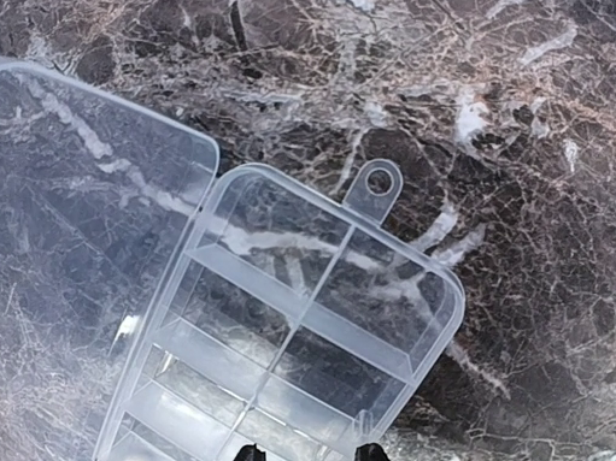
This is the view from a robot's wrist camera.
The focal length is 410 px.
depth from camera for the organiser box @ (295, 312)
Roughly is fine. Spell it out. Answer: Eleven centimetres.
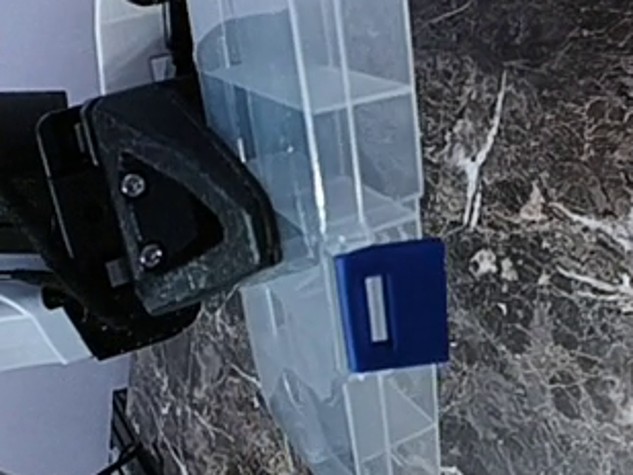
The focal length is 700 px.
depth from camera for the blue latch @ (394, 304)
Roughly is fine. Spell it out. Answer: Twelve centimetres.
